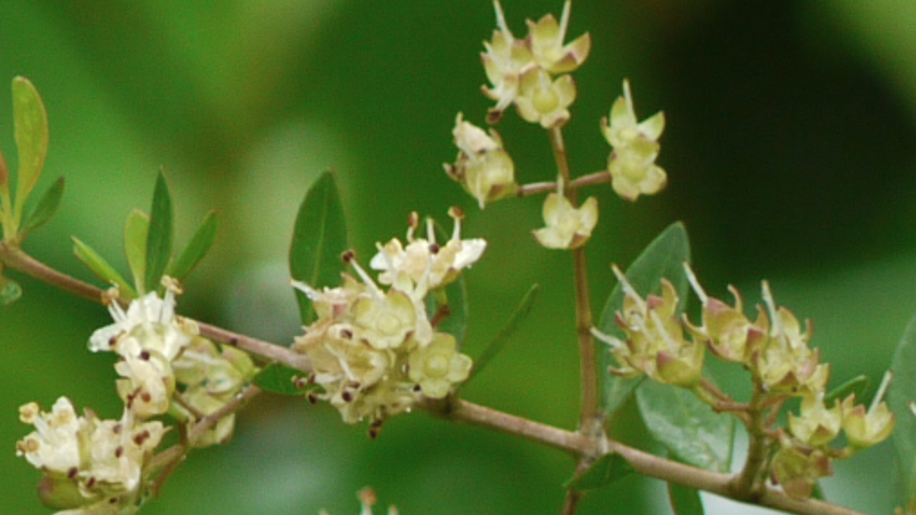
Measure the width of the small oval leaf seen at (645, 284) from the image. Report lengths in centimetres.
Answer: Something like 0.7 centimetres.
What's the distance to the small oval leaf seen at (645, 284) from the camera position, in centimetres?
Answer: Close to 21.6 centimetres.
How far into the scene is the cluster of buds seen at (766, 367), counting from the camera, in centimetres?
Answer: Depth: 19.5 centimetres.
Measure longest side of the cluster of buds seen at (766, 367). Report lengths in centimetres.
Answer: 2.6 centimetres, roughly.
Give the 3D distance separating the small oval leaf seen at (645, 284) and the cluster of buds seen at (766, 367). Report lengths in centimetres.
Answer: Just about 2.4 centimetres.
